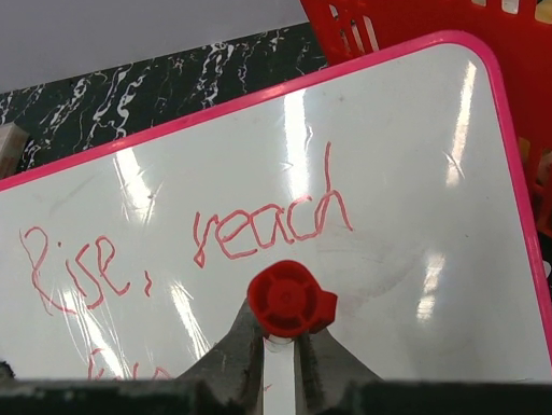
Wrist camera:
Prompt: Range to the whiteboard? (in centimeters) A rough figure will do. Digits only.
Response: 25

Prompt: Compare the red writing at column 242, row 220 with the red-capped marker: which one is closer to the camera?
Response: red-capped marker

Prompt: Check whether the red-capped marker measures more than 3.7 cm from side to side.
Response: nope

